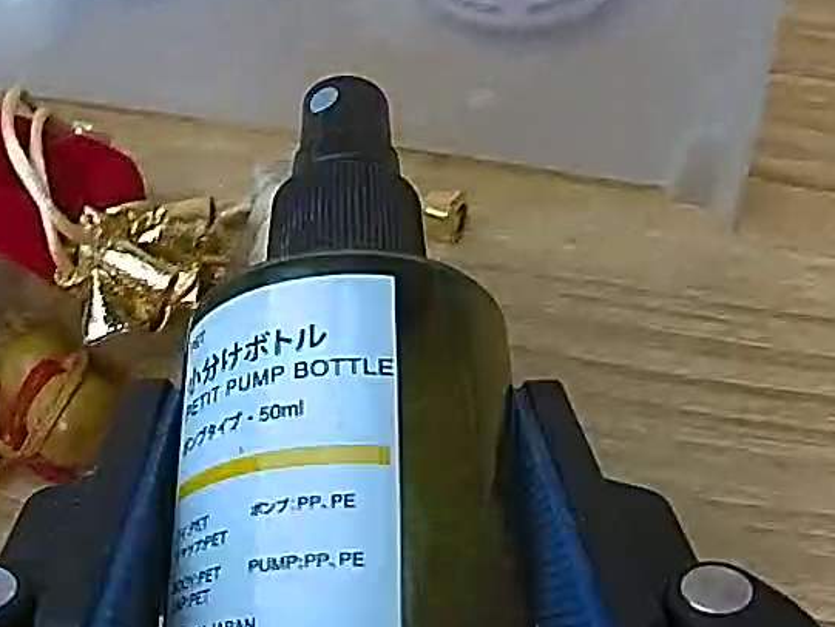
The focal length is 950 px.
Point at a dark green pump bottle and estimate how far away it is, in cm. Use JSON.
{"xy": [349, 595], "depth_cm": 8.3}
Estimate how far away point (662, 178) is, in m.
0.206
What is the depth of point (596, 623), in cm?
7.2
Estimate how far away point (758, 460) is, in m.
0.161
